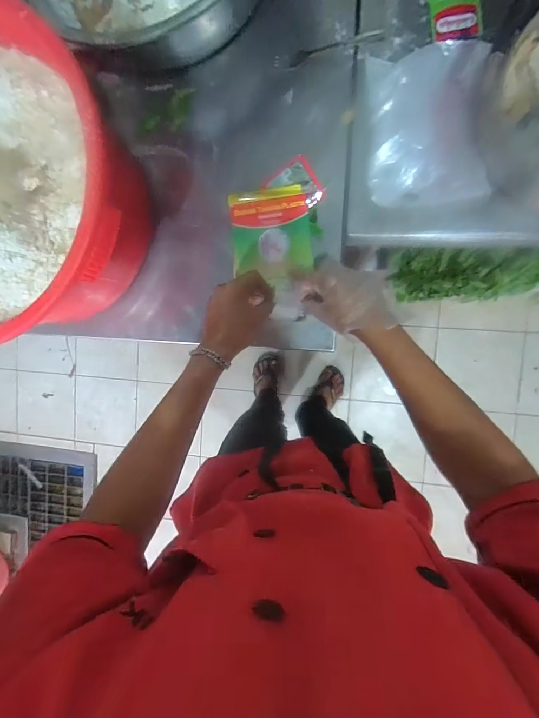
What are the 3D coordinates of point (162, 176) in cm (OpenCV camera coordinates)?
(-18.3, -31.1, 60.0)

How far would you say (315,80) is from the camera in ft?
1.810

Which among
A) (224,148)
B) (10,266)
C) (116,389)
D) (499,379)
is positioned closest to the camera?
(10,266)

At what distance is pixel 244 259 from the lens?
577mm

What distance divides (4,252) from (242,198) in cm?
34.8

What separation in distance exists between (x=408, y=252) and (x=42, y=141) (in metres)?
0.828

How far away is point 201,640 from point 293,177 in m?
0.578

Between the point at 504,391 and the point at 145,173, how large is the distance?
1352 millimetres

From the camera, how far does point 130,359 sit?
1.519 metres

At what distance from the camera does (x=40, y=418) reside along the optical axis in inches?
64.51

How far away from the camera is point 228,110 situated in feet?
1.918

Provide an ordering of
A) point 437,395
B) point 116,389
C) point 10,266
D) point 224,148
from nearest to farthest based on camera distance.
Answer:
1. point 437,395
2. point 10,266
3. point 224,148
4. point 116,389

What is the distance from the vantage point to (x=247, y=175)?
0.590 metres

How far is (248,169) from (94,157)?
261 millimetres

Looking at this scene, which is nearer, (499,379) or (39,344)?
(499,379)

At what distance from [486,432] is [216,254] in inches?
18.64

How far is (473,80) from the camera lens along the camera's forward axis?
47.8 centimetres

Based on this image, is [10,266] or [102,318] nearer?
[10,266]

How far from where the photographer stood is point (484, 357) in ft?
4.200

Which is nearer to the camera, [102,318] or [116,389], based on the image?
[102,318]

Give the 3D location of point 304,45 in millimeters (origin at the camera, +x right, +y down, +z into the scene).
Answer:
(54, -483, 542)

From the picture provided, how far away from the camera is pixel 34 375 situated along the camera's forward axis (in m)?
1.632

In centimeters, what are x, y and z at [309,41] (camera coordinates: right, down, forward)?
(6.1, -48.6, 53.9)
